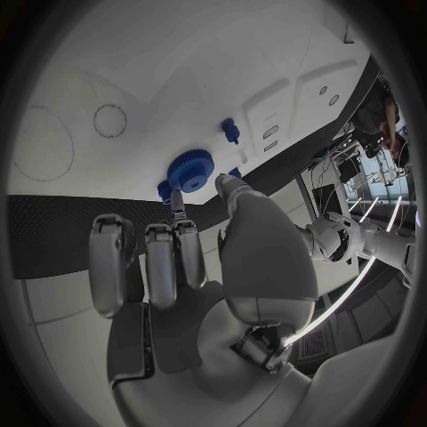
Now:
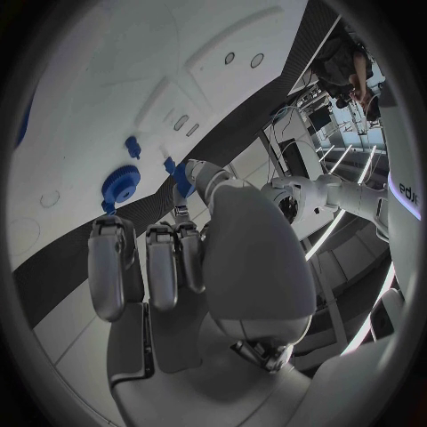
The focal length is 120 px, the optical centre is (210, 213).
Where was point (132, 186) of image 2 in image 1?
[204, 176]
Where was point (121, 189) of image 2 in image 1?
[192, 176]
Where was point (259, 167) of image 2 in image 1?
[291, 210]
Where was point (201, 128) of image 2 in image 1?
[275, 148]
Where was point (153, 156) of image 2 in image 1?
[230, 156]
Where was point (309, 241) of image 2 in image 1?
[328, 298]
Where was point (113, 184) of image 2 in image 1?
[185, 165]
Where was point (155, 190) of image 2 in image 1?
[204, 201]
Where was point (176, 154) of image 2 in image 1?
[245, 166]
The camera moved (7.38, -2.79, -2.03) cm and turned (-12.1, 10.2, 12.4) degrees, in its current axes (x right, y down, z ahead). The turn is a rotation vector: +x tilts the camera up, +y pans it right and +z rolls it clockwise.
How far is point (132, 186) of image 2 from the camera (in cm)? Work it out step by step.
In image 1: (204, 176)
Lens distortion: too large to triangulate
Depth ≈ 15.5 cm
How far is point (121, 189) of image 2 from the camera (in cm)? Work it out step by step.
In image 1: (192, 176)
Lens distortion: too large to triangulate
Depth ≈ 14.1 cm
